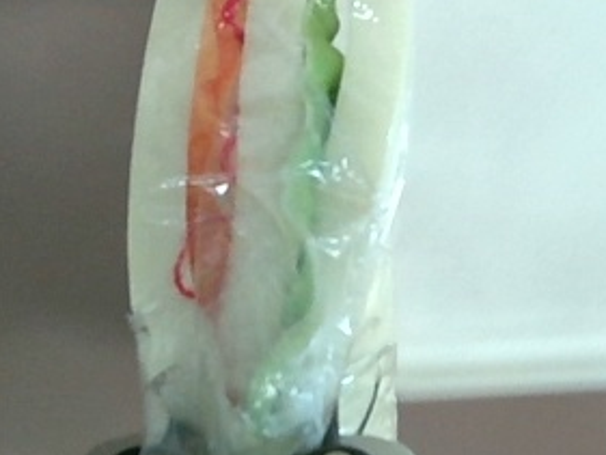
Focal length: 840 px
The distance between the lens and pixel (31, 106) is 0.28 m.
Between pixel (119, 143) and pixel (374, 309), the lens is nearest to pixel (374, 309).
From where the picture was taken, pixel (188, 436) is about 0.12 m away.
